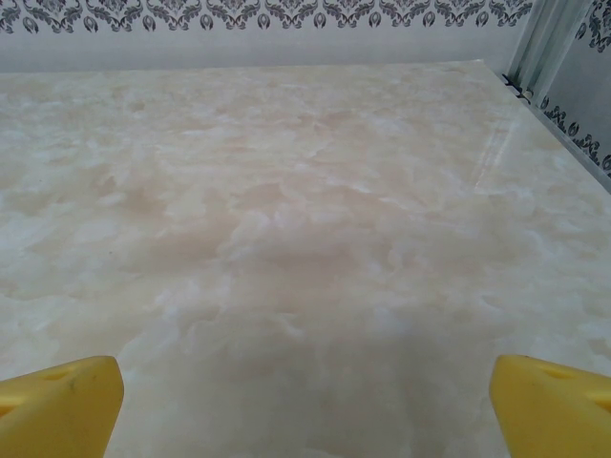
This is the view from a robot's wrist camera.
Question: The point at (246, 434) or the point at (28, 230), which one's closer?
A. the point at (28, 230)
B. the point at (246, 434)
Answer: B.

Question: The point at (243, 206) or the point at (179, 81), which one's closer?
A. the point at (179, 81)
B. the point at (243, 206)
Answer: B.

Question: The point at (191, 266) or the point at (309, 23), which one's closer?
A. the point at (191, 266)
B. the point at (309, 23)
Answer: A.

Question: From where this photo was taken, how far away is the point at (232, 173)?
A. 28 cm
B. 15 cm
Answer: A.

Question: Now find how far the point at (246, 434) is from the point at (191, 266).
A. 5 cm
B. 19 cm
C. 10 cm
Answer: C.

Question: what is distance between the point at (179, 81) and the point at (309, 23)
A. 15 cm
B. 32 cm
Answer: A.

